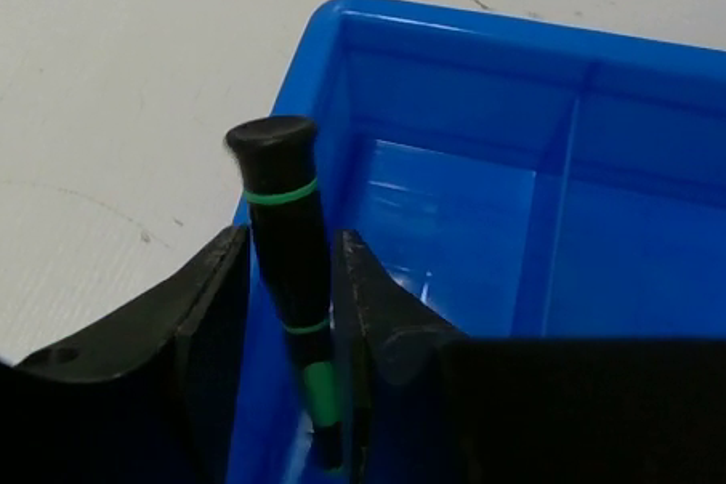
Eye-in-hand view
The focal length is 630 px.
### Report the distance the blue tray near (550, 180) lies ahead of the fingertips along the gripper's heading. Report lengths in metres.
0.060

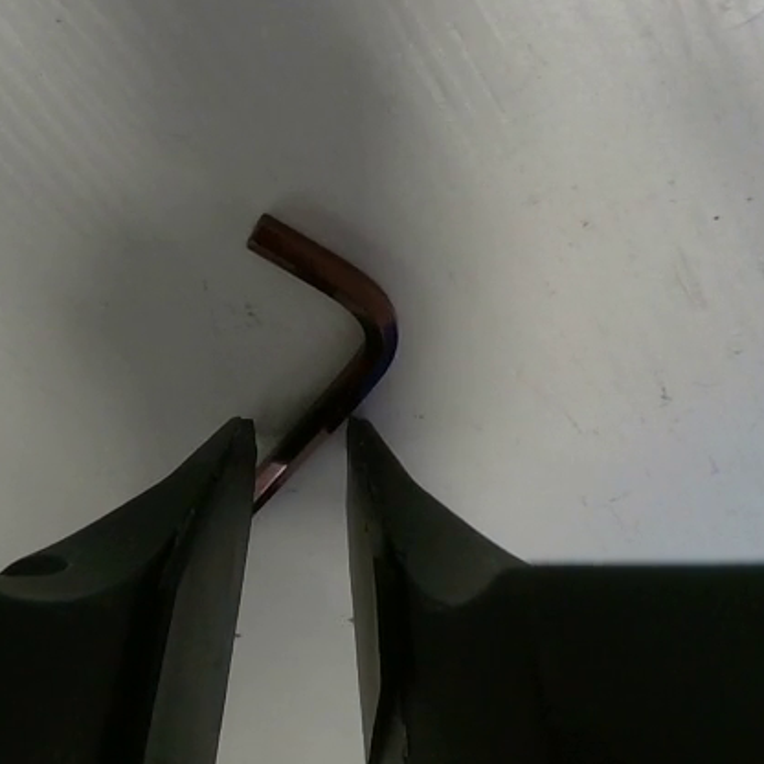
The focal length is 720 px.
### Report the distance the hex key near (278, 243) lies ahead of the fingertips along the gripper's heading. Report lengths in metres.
0.009

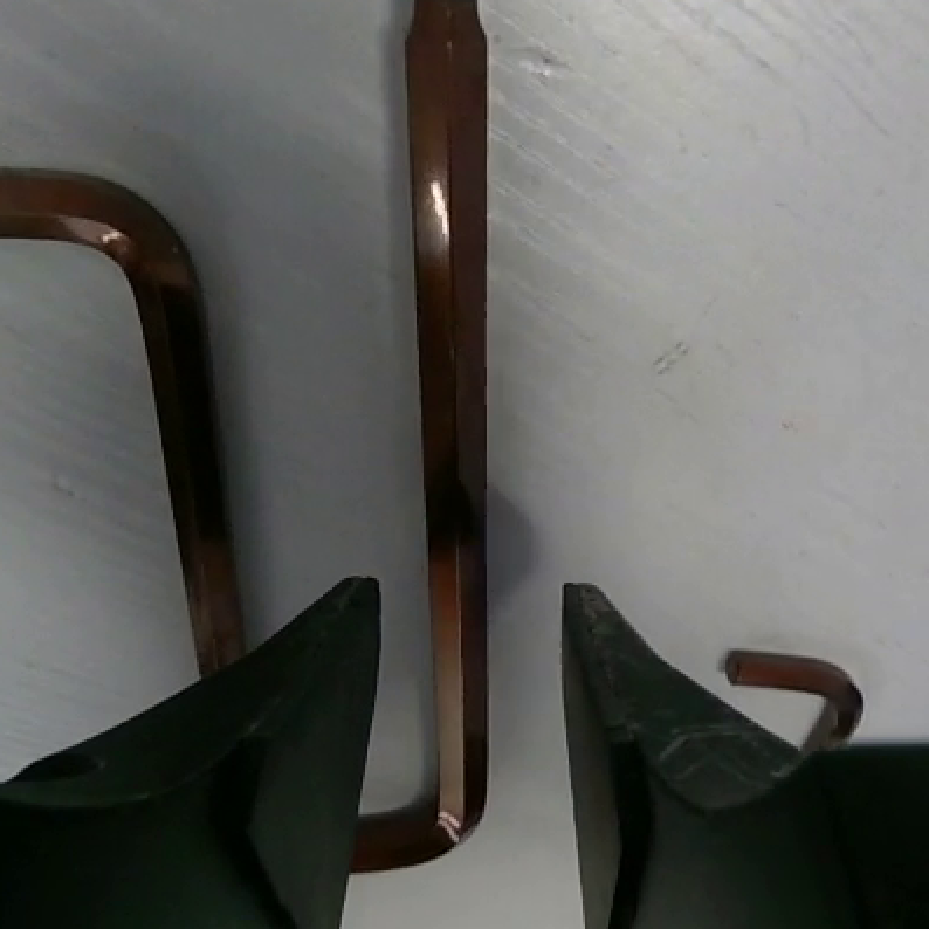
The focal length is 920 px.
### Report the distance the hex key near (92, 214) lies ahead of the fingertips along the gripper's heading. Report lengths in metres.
0.022

